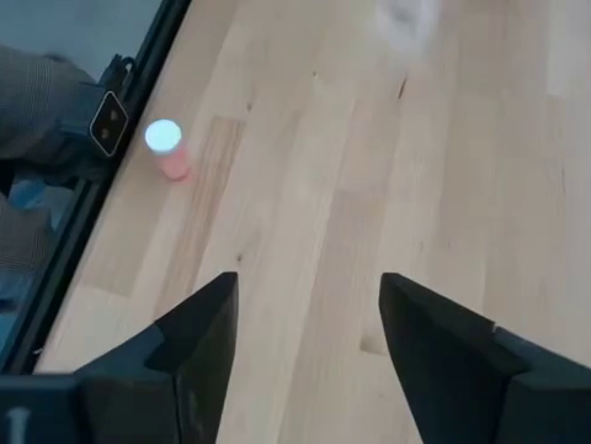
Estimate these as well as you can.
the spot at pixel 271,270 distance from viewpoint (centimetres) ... 33.1
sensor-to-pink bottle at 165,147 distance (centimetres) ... 28.9
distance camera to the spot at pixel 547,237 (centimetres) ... 36.7
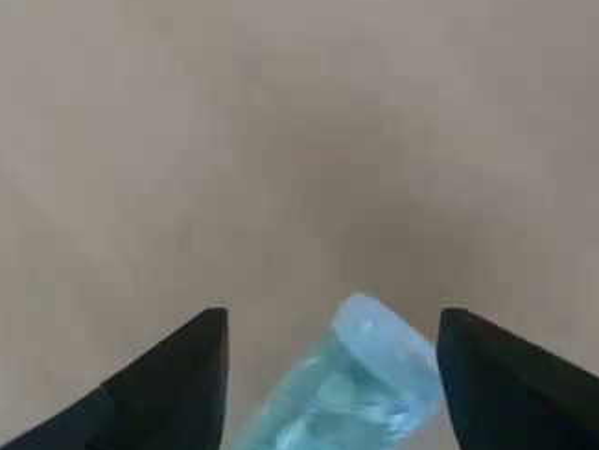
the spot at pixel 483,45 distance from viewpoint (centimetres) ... 12.8
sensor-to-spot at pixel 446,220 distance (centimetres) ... 13.3
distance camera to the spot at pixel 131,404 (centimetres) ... 6.7
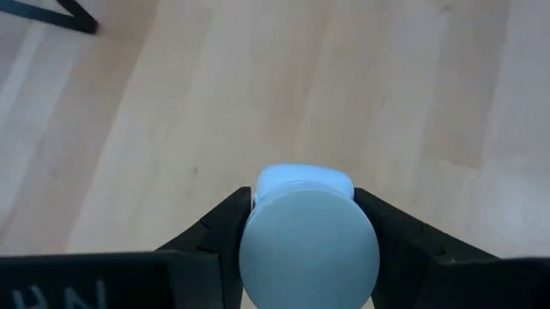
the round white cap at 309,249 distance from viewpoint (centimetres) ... 7.4
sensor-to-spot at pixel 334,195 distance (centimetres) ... 7.6
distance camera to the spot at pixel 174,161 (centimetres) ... 21.1
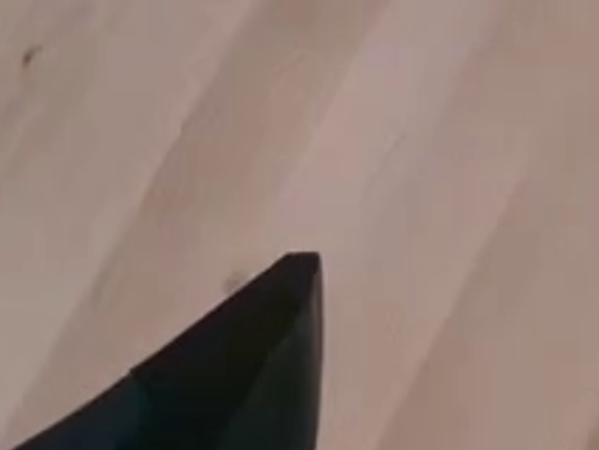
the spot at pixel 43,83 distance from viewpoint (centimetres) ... 37.1
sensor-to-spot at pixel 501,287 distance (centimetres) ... 41.4
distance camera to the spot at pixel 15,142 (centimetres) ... 37.2
